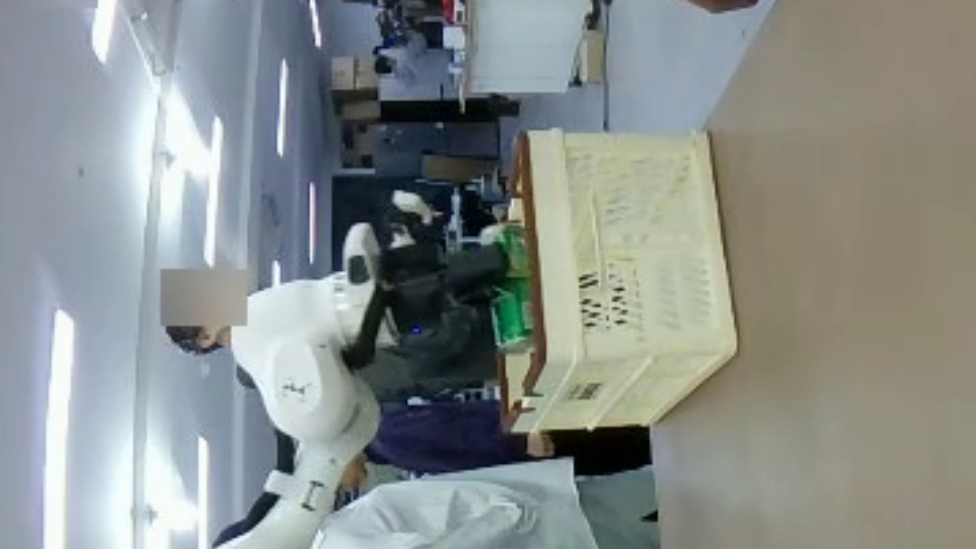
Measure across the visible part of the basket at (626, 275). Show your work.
Actual size ≈ 18.8 cm
Opposite edges: (545, 281), (729, 281)
Apparent size = 729 − 545 = 184 px
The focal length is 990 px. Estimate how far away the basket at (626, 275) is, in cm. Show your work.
Depth = focal length × actual size ÷ apparent size = 990 × 18.8 ÷ 184 = 101.2 cm
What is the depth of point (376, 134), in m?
5.87
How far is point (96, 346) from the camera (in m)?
3.74
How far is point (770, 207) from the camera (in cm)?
86.0
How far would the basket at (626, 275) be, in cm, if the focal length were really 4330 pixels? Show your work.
Depth = focal length × actual size ÷ apparent size = 4330 × 18.8 ÷ 184 = 442.4 cm
